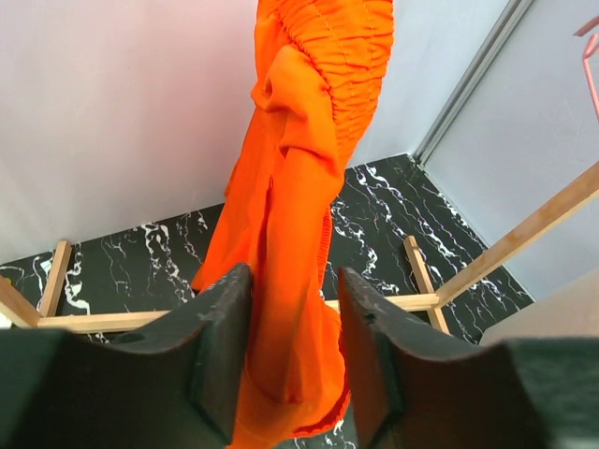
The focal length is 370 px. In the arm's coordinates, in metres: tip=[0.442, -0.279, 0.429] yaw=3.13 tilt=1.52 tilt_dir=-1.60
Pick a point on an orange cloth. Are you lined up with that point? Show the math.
Orange cloth: pixel (323, 50)
Spot straight below the gripper: (296, 275)
Offset right in the image ≈ -0.005 m, ignoring height (the point only appears right of the landing spot because of the viewpoint)
Offset up in the image ≈ 0.056 m
Image right, in the arm's axes = (cos(yaw), sin(yaw)) = (cos(3.13), sin(3.13)) = (-1.000, 0.012)
Image up, in the arm's axes = (-sin(yaw), cos(yaw)) = (-0.012, -1.000)
Move = offset right · image right + offset up · image up = -0.005 · (-1.000, 0.012) + 0.056 · (-0.012, -1.000) = (0.004, -0.056) m
Goal = tip + move = (0.442, -0.279) + (0.004, -0.056) = (0.446, -0.335) m
Distance to move = √(0.004² + (-0.056)²) = 0.056 m
Lined up (within 0.02 m)? 0.056 ≥ 0.02, so no
